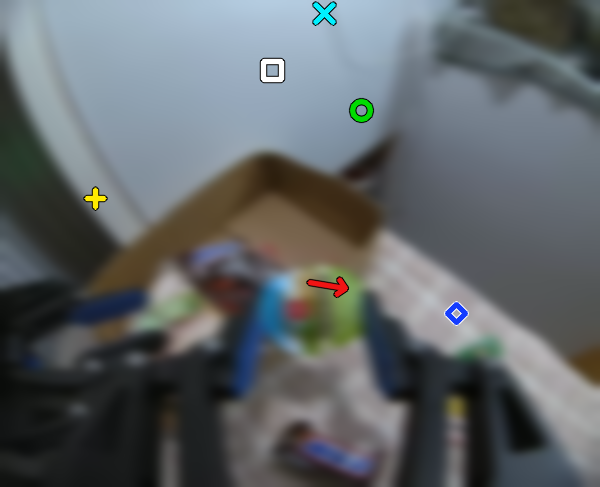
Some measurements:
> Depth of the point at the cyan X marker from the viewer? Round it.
It's 10 inches away.
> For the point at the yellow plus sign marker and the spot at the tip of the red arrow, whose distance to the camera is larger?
The point at the yellow plus sign marker.
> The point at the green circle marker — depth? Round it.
It's about 18 inches away.
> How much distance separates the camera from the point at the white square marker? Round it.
11 inches from the camera.
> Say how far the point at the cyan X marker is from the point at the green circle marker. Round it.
Estimated: 9 inches.
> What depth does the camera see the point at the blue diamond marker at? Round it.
8 inches or so.
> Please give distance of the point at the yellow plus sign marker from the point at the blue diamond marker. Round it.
It's about 15 inches.
